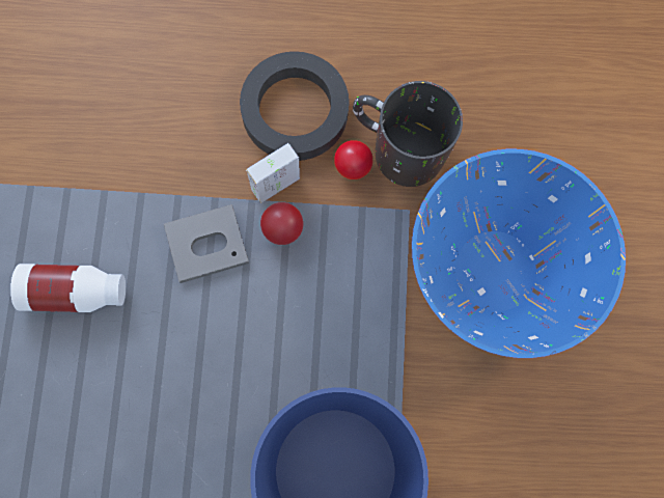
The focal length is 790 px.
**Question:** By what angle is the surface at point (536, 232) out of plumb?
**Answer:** ~36 deg

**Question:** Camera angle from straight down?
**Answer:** ~13 deg

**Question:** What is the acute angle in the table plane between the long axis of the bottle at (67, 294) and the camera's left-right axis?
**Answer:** ~1 deg

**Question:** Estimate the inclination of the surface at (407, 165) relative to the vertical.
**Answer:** ~1 deg

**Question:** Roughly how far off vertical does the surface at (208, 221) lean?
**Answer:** ~90 deg

